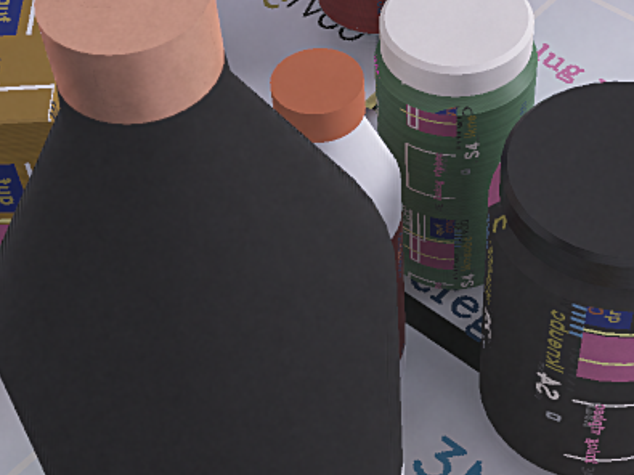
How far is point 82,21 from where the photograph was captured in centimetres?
21.8

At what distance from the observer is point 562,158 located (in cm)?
42.8

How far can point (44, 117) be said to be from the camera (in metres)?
0.40

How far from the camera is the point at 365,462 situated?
0.29 metres

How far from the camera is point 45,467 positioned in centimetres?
29.2

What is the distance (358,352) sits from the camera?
0.867 feet

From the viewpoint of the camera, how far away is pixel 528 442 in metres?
0.49

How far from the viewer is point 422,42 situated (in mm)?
473

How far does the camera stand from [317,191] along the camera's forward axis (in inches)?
10.18
